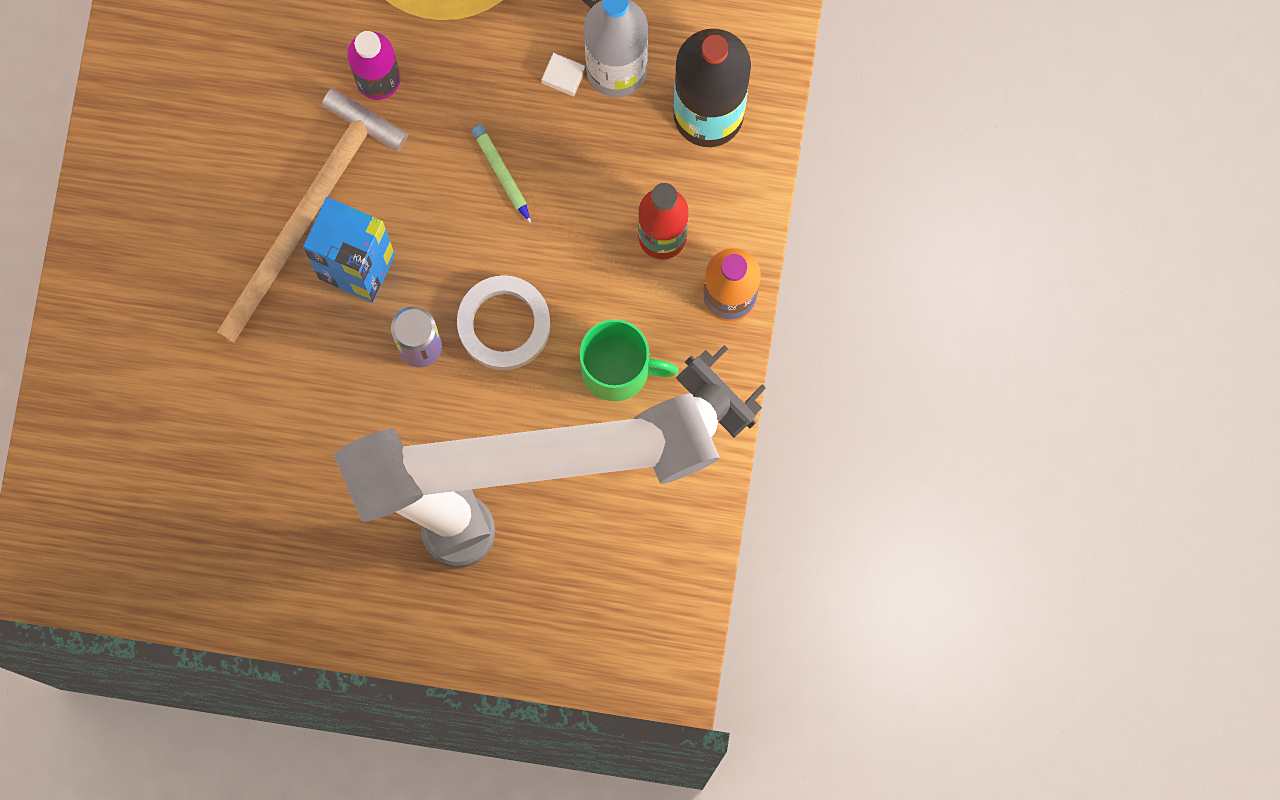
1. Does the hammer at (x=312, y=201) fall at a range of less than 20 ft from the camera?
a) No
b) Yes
b)
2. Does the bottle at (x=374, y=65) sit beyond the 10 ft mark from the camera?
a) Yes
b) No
a)
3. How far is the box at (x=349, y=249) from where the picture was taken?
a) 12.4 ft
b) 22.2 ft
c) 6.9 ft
a)
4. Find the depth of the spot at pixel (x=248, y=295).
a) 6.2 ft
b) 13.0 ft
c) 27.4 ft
b)
